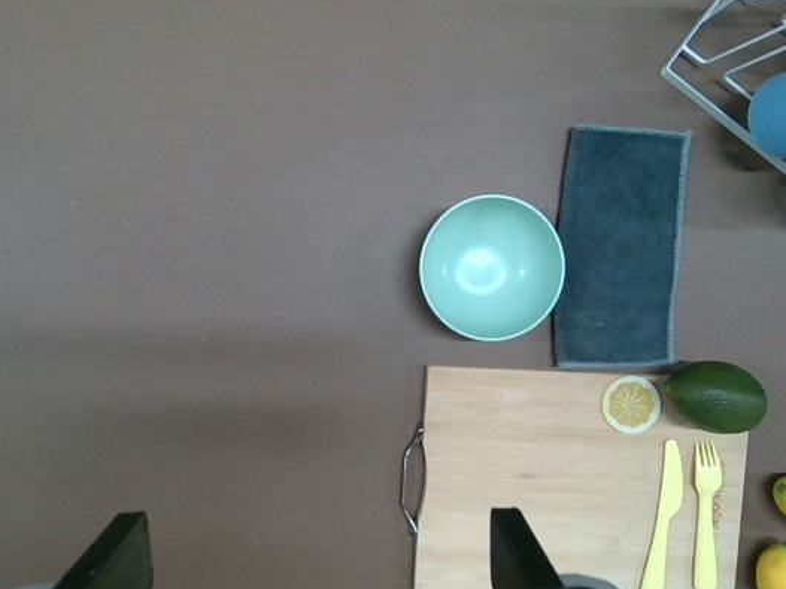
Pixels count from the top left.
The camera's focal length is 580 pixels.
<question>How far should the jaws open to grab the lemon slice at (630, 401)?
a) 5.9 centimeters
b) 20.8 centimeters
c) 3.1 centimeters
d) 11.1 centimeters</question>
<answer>a</answer>
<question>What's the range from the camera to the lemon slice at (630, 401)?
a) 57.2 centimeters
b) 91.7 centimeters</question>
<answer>a</answer>
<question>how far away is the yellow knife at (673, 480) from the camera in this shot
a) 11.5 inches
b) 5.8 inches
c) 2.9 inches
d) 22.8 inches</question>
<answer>d</answer>
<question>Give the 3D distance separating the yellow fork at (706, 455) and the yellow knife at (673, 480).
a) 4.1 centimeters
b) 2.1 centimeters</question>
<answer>a</answer>
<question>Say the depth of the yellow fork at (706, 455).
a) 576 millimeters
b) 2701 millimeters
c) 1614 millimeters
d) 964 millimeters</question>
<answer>a</answer>
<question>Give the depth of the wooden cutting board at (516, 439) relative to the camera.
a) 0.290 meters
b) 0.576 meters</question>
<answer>b</answer>
